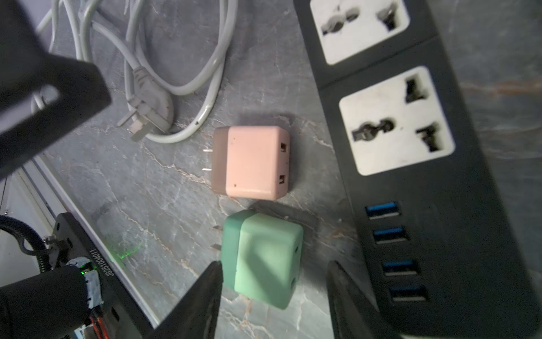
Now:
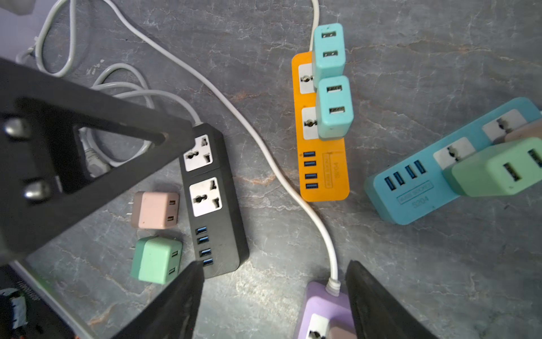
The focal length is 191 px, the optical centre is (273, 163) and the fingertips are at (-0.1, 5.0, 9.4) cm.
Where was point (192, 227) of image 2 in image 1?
[352, 201]
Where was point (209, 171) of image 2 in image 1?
[399, 51]
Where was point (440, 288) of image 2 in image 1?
out of view
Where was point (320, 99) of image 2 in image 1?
out of view
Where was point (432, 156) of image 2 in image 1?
out of view
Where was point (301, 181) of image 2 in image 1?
out of view
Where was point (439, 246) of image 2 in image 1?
out of view
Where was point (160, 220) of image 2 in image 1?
[267, 182]
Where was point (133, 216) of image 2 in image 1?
[214, 173]
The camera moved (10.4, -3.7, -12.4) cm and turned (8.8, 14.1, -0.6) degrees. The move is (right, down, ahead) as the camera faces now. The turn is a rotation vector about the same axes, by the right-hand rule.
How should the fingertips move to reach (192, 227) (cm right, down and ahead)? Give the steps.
Same point in image 1: (352, 201)
Lens distortion: small
Without the rotation = (352, 201) rotated by (-8.8, -14.1, 0.6) degrees = (303, 230)
Disparity in x = 303 - 192 = 111 px
Pixels from centre = 303 - 273 = 30 px
Depth = (focal length * move right - pixels from centre * move ahead) / disparity = (191 * 10.4 - 30 * (-12.4)) / 111 = (1986.4 - (-372)) / 111 = 2358.4 / 111 = 21.2 cm
Right of the camera ~ -9.1 cm
Down from the camera ~ 6.7 cm
Offset = (right, down, depth) - fingertips = (-9.1, 6.7, 21.2) - (-0.1, 5.0, 9.4) = (-9.0, 1.7, 11.8) cm
If I closed now, would that point be between the fingertips? no
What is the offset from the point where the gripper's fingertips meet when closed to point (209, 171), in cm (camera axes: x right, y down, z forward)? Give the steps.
Same point in image 1: (399, 51)
Lens distortion: small
Without the rotation = (399, 51) rotated by (-8.8, -14.1, 0.6) degrees = (335, 98)
Disparity in x = 335 - 209 = 126 px
Pixels from centre = 335 - 273 = 62 px
Depth = (focal length * move right - pixels from centre * move ahead) / disparity = (191 * 10.4 - 62 * (-12.4)) / 126 = (1986.4 - (-768.8)) / 126 = 2755.2 / 126 = 21.9 cm
Right of the camera = (x - centre x) * depth / focal length = (209 - 273) * 21.9 / 191 = -7.3 cm
Down from the camera = (y - centre y) * depth / focal length = (171 - 163) * 21.9 / 191 = 0.9 cm
Offset = (right, down, depth) - fingertips = (-7.3, 0.9, 21.9) - (-0.1, 5.0, 9.4) = (-7.2, -4.1, 12.5) cm
If I closed now, would that point be between the fingertips? no
